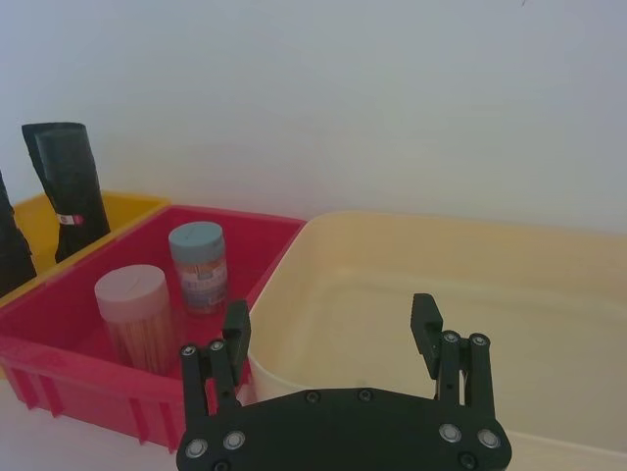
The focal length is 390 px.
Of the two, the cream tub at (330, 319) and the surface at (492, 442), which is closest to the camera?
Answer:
The surface at (492, 442).
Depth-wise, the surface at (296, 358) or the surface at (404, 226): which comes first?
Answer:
The surface at (296, 358).
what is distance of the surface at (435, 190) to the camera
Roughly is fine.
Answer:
Roughly 40 cm.
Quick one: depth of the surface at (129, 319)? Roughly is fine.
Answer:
Roughly 27 cm.
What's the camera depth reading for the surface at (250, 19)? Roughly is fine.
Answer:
Roughly 38 cm.
